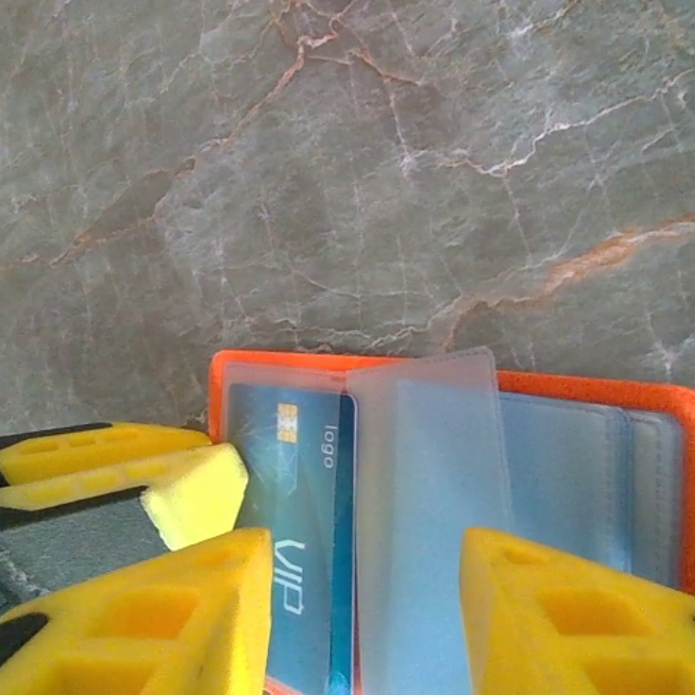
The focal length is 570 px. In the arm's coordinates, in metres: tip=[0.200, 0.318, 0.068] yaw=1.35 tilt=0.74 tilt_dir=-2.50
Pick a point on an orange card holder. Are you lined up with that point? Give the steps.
Orange card holder: pixel (621, 398)
Going straight down, the gripper lands at: (473, 498)
Error right in the image: about 0.030 m
Error up in the image: about 0.023 m
Image right, in the arm's axes = (cos(yaw), sin(yaw)) = (cos(1.35), sin(1.35)) = (0.219, 0.976)
Image up, in the arm's axes = (-sin(yaw), cos(yaw)) = (-0.976, 0.219)
Move = error right * image right + error up * image up = 0.030 * (0.219, 0.976) + 0.023 * (-0.976, 0.219) = (-0.016, 0.034) m
New position = tip + move = (0.200, 0.318) + (-0.016, 0.034) = (0.184, 0.352) m
Length of the move = sqrt((-0.016)^2 + 0.034^2) = 0.038 m
Lined up (within 0.02 m)? 0.038 >= 0.02, so no
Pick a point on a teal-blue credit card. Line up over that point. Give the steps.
Teal-blue credit card: pixel (296, 493)
Going straight down, the gripper lands at: (473, 498)
Error right in the image: about -0.055 m
Error up in the image: about -0.007 m
Image right, in the arm's axes = (cos(yaw), sin(yaw)) = (cos(1.35), sin(1.35)) = (0.219, 0.976)
Image up, in the arm's axes = (-sin(yaw), cos(yaw)) = (-0.976, 0.219)
Move = error right * image right + error up * image up = -0.055 * (0.219, 0.976) + (-0.007) * (-0.976, 0.219) = (-0.005, -0.055) m
New position = tip + move = (0.200, 0.318) + (-0.005, -0.055) = (0.195, 0.263) m
Length of the move = sqrt((-0.005)^2 + (-0.055)^2) = 0.055 m
Lined up before the move (within 0.02 m)? 0.055 >= 0.02, so no
